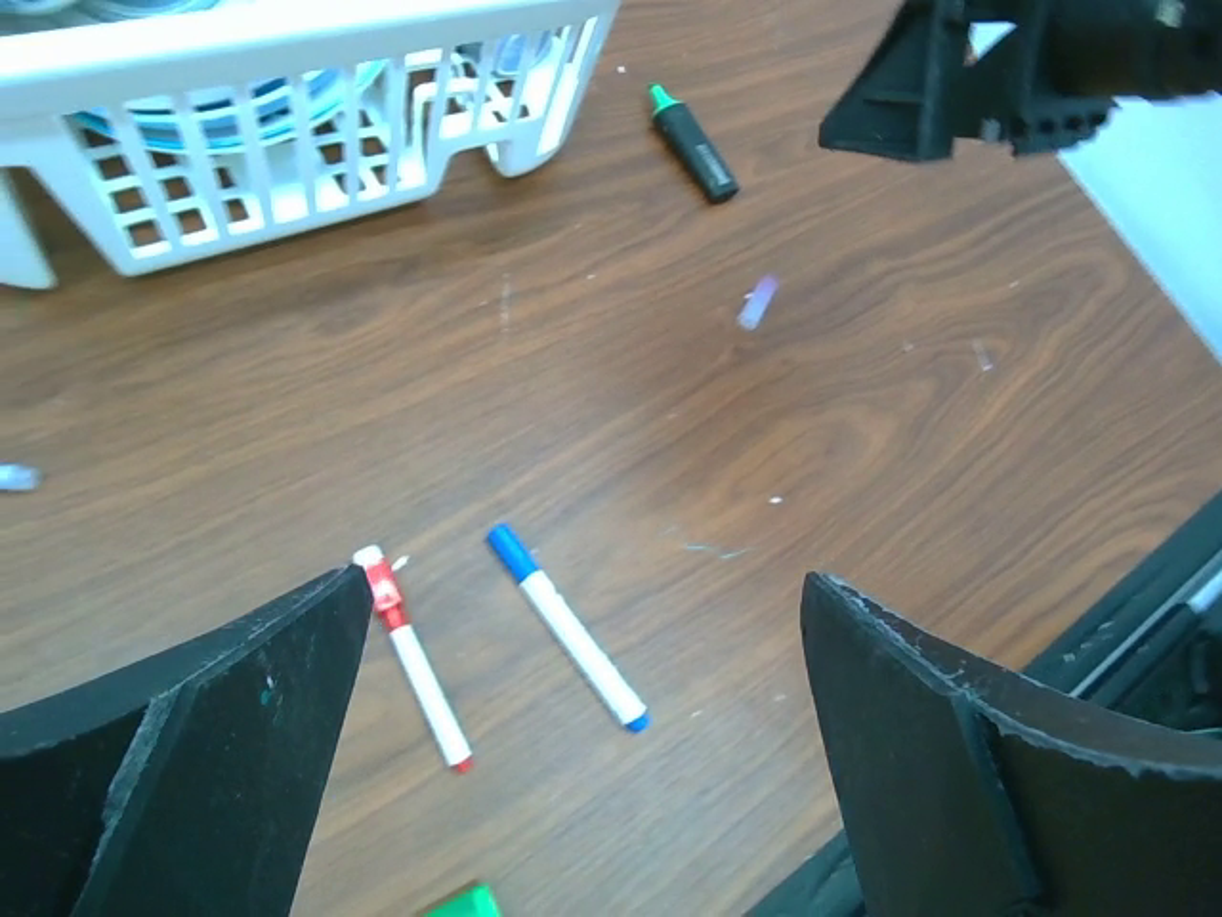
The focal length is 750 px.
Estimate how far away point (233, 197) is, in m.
0.392
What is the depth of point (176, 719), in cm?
8.3
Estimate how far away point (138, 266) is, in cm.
36.0
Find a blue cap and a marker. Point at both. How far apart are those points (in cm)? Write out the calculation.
Blue cap: pixel (506, 545), depth ≈ 37.5 cm
Marker: pixel (537, 587), depth ≈ 37.3 cm
Difference across the image ≈ 2.6 cm
Depth difference = 37.5 - 37.3 = 0.2 cm
Total distance = sqrt(difference across the image^2 + depth difference^2) = sqrt(2.6^2 + 0.2^2) = 2.6 cm
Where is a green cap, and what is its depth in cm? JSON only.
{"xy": [663, 100], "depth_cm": 51.1}
